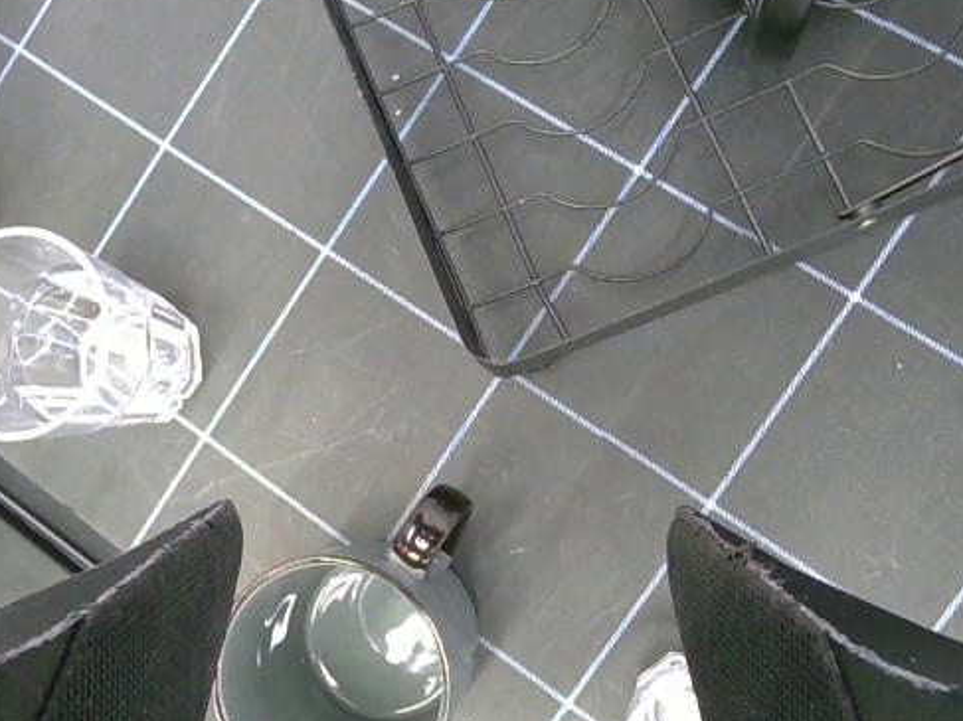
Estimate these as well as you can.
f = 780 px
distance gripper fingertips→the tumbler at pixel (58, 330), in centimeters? 29.9 centimeters
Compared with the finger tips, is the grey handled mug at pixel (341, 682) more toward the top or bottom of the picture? bottom
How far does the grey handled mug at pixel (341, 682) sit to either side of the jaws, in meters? 0.055 meters left
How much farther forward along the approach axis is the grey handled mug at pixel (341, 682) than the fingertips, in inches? 2.3 inches
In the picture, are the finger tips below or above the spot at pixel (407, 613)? above
